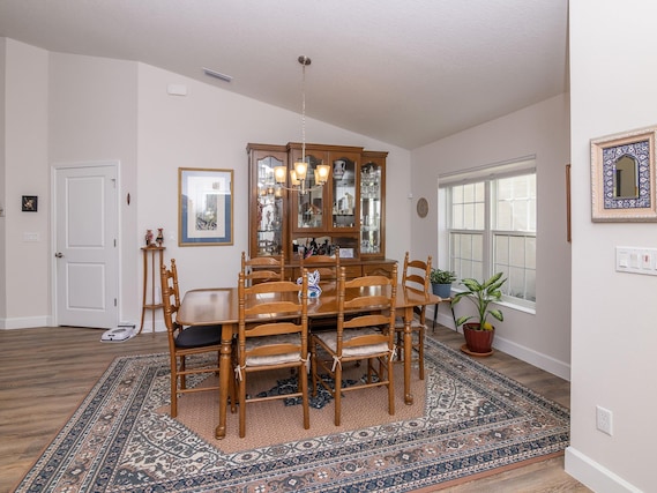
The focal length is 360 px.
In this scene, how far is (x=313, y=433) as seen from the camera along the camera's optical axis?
2.33 metres

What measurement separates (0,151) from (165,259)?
2468mm

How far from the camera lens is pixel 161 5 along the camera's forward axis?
306 cm

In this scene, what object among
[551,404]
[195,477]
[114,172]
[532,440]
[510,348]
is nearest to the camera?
[195,477]

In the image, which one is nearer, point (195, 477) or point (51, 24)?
point (195, 477)

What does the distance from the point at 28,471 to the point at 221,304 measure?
136 centimetres

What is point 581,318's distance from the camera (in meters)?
1.94

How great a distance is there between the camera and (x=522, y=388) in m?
2.98

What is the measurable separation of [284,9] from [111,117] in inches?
115

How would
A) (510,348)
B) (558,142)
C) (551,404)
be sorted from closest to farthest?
(551,404)
(558,142)
(510,348)

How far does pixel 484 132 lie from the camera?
401 cm

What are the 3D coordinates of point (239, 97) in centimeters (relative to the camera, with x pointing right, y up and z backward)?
(-118, 197, -477)

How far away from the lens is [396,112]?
421 cm

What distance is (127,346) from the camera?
3938mm

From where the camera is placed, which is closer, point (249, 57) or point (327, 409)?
point (327, 409)

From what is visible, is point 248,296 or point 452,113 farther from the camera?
point 452,113

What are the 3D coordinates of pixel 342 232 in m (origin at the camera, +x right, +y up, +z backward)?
(0.17, 0.18, -4.71)

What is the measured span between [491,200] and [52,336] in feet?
17.6

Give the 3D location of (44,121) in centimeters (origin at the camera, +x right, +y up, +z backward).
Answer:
(-364, 160, -450)

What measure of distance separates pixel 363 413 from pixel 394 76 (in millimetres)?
2896

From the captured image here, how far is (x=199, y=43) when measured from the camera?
3623 mm

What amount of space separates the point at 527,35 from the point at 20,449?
4122 mm

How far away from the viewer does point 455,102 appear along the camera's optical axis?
3645mm
